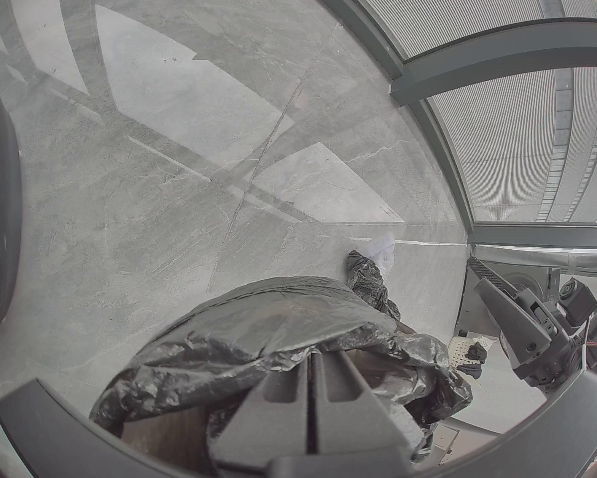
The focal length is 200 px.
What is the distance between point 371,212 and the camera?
440 millimetres

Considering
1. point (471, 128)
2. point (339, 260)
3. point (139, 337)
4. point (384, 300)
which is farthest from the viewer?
point (471, 128)

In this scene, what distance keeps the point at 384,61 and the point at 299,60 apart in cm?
37.8

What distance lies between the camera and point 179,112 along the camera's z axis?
20.1 centimetres

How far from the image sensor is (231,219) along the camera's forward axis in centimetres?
25.9

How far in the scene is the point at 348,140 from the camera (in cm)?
38.3

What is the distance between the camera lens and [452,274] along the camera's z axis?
3.302 feet

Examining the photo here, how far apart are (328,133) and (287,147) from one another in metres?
0.109

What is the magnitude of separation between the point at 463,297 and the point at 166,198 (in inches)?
78.40

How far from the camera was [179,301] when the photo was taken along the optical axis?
8.92 inches

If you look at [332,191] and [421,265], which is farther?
[421,265]

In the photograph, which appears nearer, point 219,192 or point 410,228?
point 219,192

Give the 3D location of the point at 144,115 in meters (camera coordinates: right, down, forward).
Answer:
(-0.193, -0.146, 0.177)

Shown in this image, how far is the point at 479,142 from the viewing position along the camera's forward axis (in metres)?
0.606

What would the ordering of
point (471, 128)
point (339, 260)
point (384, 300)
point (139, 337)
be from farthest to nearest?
point (471, 128), point (339, 260), point (384, 300), point (139, 337)

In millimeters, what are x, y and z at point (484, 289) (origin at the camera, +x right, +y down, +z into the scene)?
(132, 39, 104)

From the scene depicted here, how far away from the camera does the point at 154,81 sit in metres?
0.173

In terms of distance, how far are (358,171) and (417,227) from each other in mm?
366

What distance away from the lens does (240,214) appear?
0.873 feet

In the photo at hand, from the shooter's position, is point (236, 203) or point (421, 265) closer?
point (236, 203)

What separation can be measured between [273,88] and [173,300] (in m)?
0.354

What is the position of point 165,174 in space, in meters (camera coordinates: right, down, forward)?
(-0.162, -0.075, 0.205)

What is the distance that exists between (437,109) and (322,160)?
67.9 centimetres
